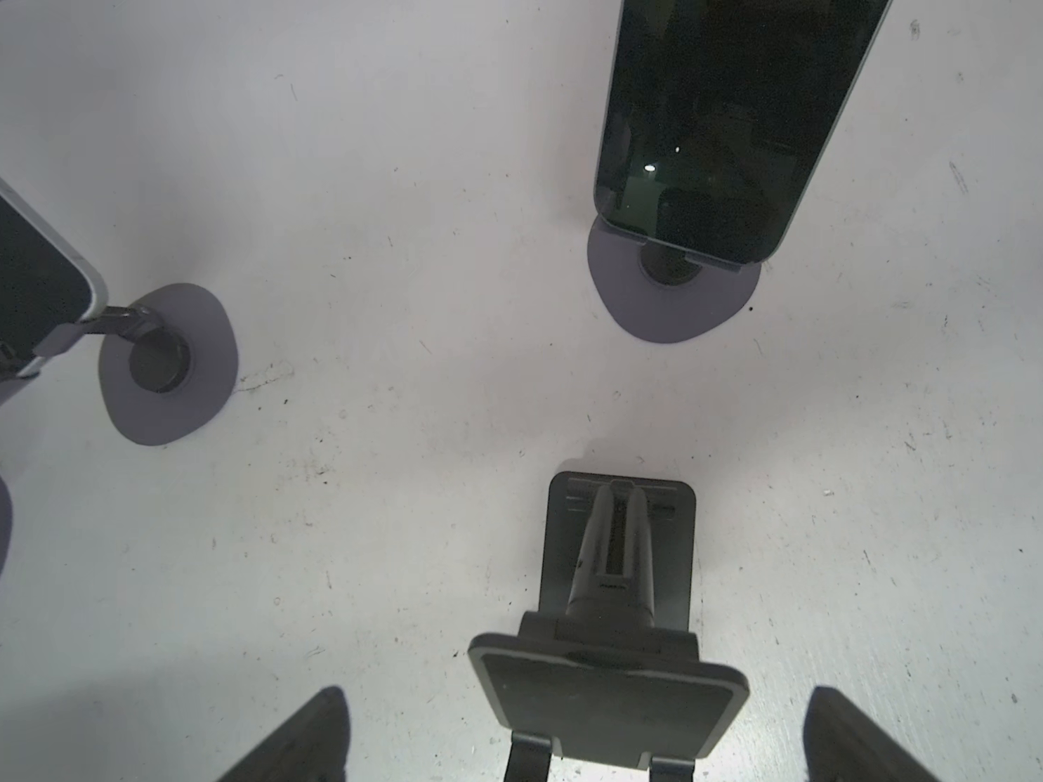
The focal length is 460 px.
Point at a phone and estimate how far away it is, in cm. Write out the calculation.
Location: (721, 124)
Edge pixels: (607, 103), (829, 137)
Apparent size = √((829 − 607)² + (137 − 103)²) = 225 px
True size ≈ 6.9 cm
Distance = focal length × true size / apparent size = 460 × 6.9 / 225 = 14.1 cm
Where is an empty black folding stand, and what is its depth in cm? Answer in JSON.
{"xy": [609, 701], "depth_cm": 12.2}
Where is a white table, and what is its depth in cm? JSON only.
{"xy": [430, 408], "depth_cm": 24.4}
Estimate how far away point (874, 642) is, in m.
0.209
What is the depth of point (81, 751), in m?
0.251
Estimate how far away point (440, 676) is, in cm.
23.1
